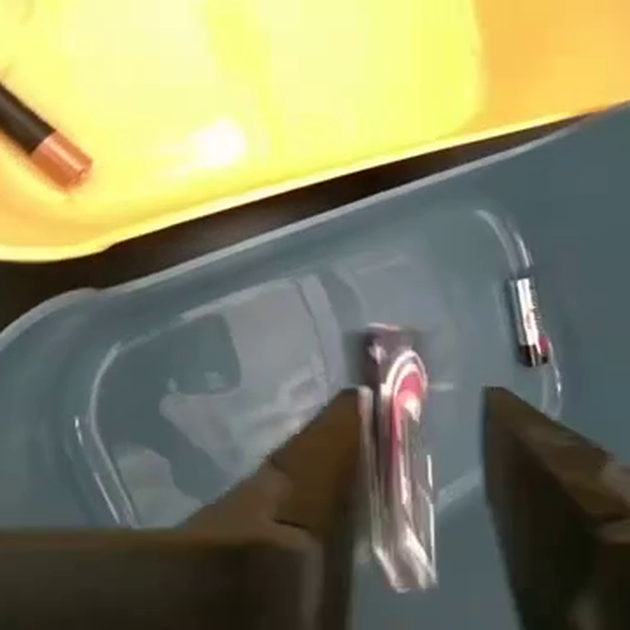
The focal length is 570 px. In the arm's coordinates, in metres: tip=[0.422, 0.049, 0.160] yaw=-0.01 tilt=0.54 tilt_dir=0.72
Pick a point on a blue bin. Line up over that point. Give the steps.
Blue bin: at (319, 300)
Where the gripper would land: (245, 356)
Gap right in the picture: about 0.034 m
Gap up in the picture: about 0.024 m
Picture right, in the arm's axes = (cos(yaw), sin(yaw)) = (cos(-0.01), sin(-0.01)) = (1.000, -0.010)
Picture up, in the arm's axes = (-sin(yaw), cos(yaw)) = (0.010, 1.000)
Move = gap right * picture right + gap up * picture up = 0.034 * (1.000, -0.010) + 0.024 * (0.010, 1.000) = (0.034, 0.024) m
New position = tip + move = (0.422, 0.049) + (0.034, 0.024) = (0.456, 0.073) m
Distance to move = sqrt(0.034^2 + 0.024^2) = 0.042 m
Lined up to begin with (within 0.02 m)? 0.042 >= 0.02, so no
